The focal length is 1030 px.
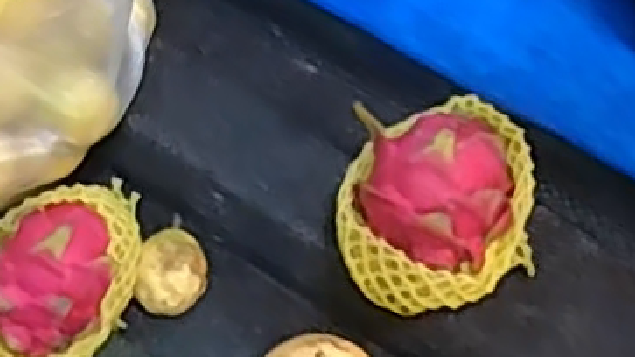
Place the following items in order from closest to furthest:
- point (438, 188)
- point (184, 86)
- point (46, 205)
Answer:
point (438, 188) → point (46, 205) → point (184, 86)

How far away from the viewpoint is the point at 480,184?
0.591 meters

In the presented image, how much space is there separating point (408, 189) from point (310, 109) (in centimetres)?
14.1

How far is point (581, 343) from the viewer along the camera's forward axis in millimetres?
630

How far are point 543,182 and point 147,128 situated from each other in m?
0.261

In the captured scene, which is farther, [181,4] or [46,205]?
[181,4]

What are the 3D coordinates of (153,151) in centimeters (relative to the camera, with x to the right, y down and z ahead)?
(-11.1, -1.8, 68.5)

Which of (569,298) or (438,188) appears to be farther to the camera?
(569,298)

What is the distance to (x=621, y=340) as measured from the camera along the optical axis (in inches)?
25.04

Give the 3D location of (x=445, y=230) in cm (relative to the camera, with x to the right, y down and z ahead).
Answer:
(7.0, 2.8, 58.3)

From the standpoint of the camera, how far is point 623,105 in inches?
24.55

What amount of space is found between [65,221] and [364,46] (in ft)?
0.821

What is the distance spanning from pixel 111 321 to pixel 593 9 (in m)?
0.363

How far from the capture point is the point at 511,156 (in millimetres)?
639

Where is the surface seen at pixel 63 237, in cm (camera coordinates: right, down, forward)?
(-15.7, 3.7, 62.7)

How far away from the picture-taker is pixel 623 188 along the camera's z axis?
2.237 ft

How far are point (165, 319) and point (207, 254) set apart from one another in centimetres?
5.3

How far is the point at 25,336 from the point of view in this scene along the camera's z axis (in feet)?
2.031

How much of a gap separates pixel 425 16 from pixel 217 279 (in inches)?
8.90

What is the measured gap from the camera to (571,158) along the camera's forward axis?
0.685 metres

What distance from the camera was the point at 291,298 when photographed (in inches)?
27.72

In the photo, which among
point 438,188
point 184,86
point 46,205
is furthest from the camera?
point 184,86

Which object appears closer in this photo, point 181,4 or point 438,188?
point 438,188
